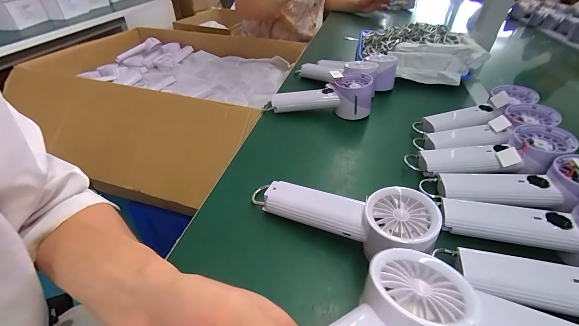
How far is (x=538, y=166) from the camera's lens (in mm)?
326

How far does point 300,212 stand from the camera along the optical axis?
0.930ft

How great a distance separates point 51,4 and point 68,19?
60mm

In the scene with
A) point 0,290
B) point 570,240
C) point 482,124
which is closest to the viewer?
point 0,290

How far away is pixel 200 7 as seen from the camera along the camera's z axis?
2178 millimetres

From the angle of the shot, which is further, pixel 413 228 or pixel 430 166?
pixel 430 166

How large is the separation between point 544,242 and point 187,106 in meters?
0.573

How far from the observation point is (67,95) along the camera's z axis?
57.5 cm

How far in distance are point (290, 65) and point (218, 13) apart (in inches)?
60.84

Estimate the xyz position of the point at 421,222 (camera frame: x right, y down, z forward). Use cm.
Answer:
(11.5, 5.2, 23.5)

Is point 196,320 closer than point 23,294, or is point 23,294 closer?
point 196,320

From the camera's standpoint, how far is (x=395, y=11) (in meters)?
1.223

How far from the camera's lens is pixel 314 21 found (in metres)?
1.134

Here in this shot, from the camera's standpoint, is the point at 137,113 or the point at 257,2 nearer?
the point at 137,113

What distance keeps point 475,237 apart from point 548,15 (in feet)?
4.598

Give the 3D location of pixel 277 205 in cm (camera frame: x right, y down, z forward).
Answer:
(-1.3, 4.7, 29.6)

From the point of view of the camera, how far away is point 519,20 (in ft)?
3.896

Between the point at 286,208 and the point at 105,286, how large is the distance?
16.6 centimetres

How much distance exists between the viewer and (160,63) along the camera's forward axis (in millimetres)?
868

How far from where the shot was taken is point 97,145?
59.3cm

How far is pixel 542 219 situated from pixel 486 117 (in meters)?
0.197

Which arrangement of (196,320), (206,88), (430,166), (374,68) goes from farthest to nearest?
(206,88)
(374,68)
(430,166)
(196,320)

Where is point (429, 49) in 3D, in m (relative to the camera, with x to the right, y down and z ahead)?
(0.289, -0.236, 0.559)
